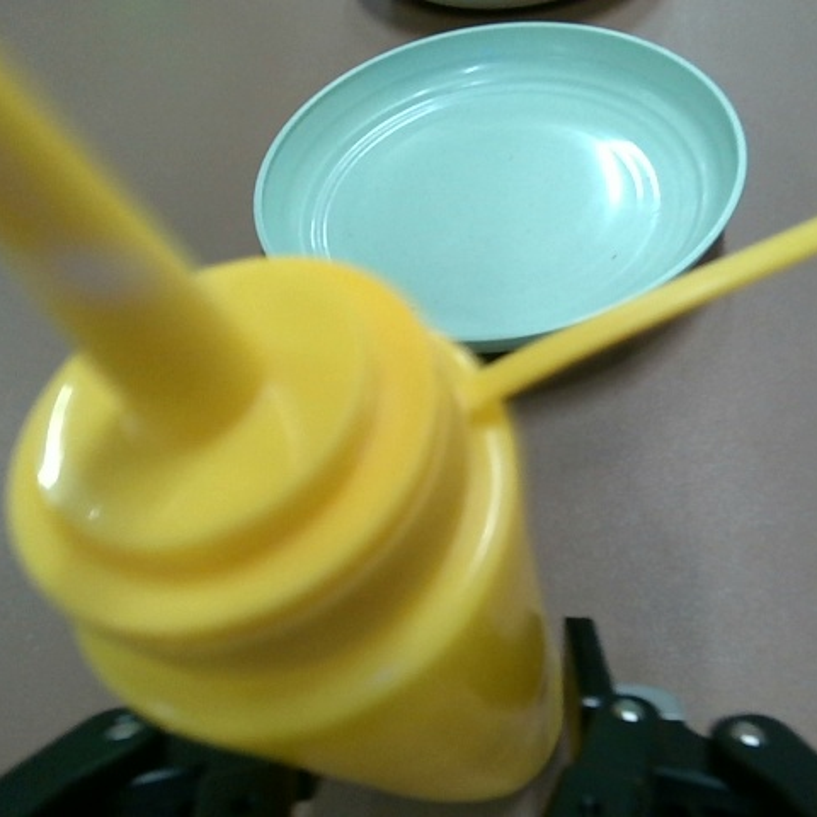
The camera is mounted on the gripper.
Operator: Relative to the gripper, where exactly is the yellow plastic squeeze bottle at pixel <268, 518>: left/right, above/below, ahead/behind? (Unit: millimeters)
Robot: 8 left, 64 up, 106 back
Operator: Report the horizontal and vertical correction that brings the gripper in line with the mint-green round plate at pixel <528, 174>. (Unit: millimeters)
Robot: 23 right, 149 up
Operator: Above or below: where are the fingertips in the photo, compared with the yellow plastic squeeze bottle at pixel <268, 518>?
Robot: below
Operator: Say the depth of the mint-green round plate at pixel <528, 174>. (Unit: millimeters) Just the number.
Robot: 290
